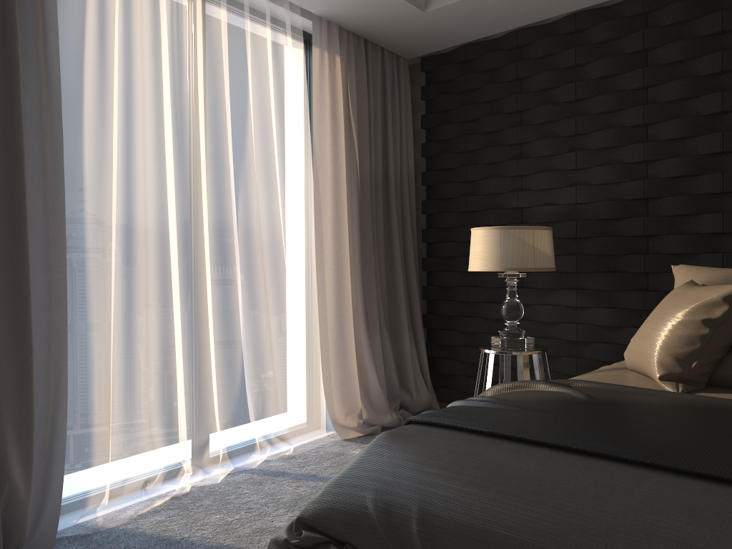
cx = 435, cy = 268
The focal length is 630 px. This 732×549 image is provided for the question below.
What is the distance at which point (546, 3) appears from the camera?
11.5ft

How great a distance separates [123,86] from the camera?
2.71 meters

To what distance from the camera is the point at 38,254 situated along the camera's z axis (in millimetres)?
2299

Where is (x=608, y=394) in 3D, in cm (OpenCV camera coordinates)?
(55, 40, 198)

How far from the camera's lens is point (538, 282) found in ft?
12.5

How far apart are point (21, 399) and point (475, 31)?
3.11m

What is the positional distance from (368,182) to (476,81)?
3.18 feet

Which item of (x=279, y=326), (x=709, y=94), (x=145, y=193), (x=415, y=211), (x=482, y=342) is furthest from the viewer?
(x=415, y=211)

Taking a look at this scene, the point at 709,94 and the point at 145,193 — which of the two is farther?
the point at 709,94

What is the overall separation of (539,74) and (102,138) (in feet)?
7.89

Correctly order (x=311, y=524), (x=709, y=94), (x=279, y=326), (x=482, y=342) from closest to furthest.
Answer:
1. (x=311, y=524)
2. (x=709, y=94)
3. (x=279, y=326)
4. (x=482, y=342)

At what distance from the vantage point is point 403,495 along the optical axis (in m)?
1.56

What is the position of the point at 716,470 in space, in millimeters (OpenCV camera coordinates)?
(591, 424, 1322)

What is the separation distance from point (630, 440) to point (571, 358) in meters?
2.17

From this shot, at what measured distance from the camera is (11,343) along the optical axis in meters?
2.15

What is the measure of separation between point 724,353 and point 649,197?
54.2 inches

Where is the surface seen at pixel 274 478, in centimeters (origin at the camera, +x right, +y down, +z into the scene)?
(-79, 103, 309)

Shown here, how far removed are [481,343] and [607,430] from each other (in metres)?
2.50

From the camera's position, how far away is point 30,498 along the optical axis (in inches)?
84.2

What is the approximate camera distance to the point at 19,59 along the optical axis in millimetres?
2226

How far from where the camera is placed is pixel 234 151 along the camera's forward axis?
3.23 m

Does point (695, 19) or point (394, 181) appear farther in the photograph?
point (394, 181)

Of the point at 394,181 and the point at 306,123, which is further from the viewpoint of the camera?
the point at 394,181
